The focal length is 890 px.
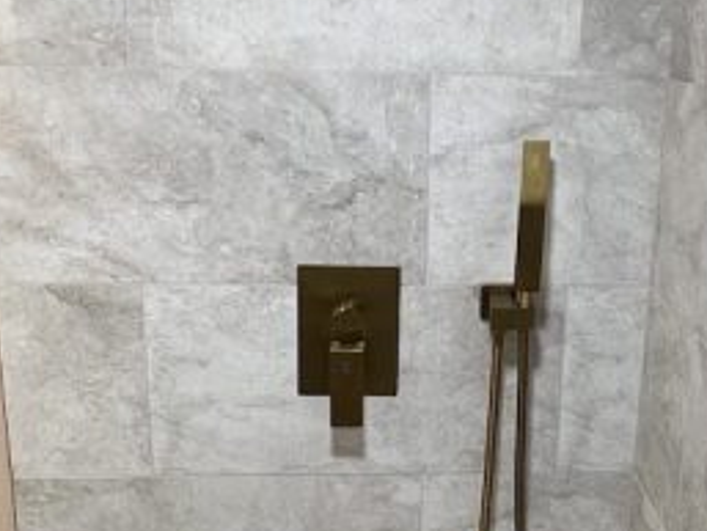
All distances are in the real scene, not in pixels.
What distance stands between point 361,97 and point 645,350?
60 centimetres

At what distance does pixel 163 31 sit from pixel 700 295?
829 mm

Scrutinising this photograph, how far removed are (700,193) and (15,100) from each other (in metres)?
0.97

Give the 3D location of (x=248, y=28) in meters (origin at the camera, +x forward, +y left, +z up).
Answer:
(1.28, 0.15, 0.34)

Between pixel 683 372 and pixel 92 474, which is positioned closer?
pixel 683 372

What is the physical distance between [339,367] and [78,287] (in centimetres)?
41

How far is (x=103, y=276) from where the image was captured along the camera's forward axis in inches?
54.8

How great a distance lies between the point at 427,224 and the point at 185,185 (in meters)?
0.36

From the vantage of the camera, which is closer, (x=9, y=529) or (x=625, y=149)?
(x=625, y=149)

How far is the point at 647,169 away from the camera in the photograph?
1.32 meters

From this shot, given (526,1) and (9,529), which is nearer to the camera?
(526,1)

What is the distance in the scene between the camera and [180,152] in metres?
1.33

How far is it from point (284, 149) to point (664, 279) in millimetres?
598

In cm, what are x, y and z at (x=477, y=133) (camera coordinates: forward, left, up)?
(131, -19, 20)

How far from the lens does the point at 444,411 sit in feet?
4.71

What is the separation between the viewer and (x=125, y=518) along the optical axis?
1500mm

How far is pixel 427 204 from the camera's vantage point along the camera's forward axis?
134cm

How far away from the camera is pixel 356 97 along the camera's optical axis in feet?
4.27

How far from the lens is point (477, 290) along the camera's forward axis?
54.3 inches

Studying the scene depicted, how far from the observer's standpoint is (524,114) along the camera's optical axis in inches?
51.4

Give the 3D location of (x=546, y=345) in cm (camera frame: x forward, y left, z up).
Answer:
(140, -31, -13)
